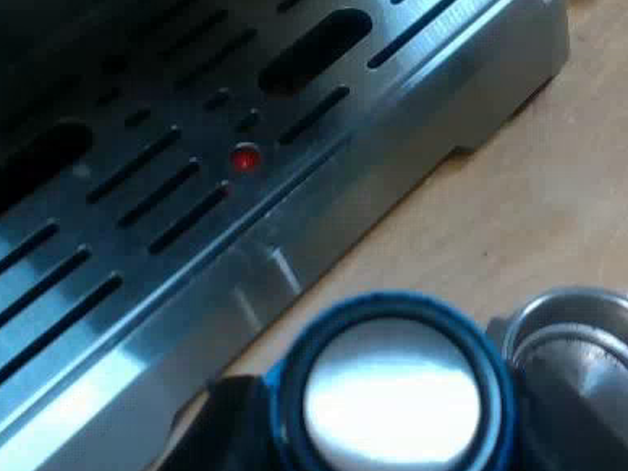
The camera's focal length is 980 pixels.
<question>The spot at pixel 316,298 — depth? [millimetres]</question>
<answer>380</answer>
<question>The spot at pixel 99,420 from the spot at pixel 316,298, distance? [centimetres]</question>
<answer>10.8</answer>
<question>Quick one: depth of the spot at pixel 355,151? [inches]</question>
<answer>13.8</answer>
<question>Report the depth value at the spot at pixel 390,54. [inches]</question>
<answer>14.8</answer>
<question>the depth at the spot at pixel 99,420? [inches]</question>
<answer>11.8</answer>
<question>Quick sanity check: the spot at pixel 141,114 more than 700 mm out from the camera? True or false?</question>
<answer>false</answer>
